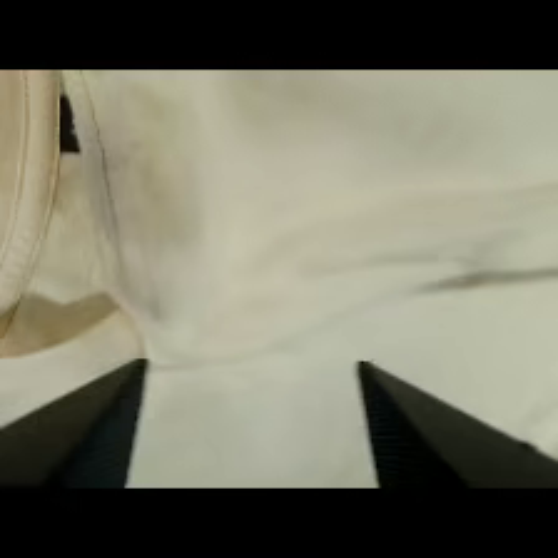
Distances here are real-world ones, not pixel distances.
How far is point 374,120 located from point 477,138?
5.7 centimetres

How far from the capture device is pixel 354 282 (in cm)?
26.9

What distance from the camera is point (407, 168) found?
0.831 ft

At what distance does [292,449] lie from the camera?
0.300 metres

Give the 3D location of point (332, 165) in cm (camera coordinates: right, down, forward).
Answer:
(2.9, -4.9, 23.6)

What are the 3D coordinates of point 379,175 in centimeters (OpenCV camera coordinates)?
(5.0, -4.7, 24.9)

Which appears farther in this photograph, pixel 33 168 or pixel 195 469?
pixel 195 469

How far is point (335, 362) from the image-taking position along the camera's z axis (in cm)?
28.6

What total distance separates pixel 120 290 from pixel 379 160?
11.6 cm

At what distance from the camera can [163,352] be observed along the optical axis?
24.0 centimetres

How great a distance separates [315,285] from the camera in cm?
25.9

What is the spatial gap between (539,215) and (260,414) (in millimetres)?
174

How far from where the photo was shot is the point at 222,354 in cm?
25.4

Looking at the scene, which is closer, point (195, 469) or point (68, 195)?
point (68, 195)

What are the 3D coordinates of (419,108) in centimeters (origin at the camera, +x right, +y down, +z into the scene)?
(6.5, -7.3, 24.3)

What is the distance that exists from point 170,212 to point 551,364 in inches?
11.07

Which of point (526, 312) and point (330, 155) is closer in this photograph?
point (330, 155)

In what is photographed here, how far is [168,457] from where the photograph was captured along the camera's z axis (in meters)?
0.266

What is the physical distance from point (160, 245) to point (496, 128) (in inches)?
6.28

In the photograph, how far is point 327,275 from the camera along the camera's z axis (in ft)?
0.852

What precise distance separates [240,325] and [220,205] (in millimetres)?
55
